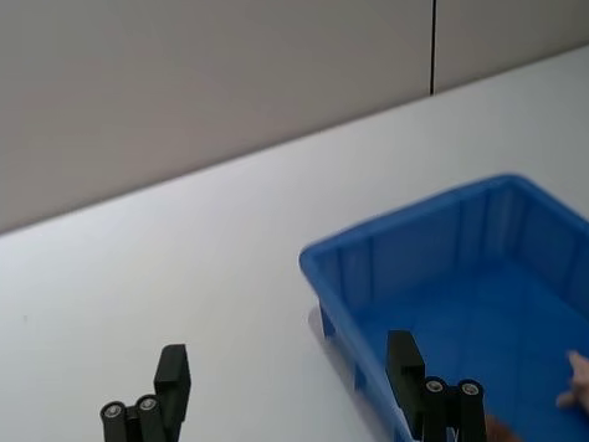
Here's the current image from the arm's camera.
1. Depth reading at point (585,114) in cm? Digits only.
54.3
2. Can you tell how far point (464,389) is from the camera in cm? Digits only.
15.8
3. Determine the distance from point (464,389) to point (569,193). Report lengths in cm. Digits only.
35.9
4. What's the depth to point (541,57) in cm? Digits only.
65.9
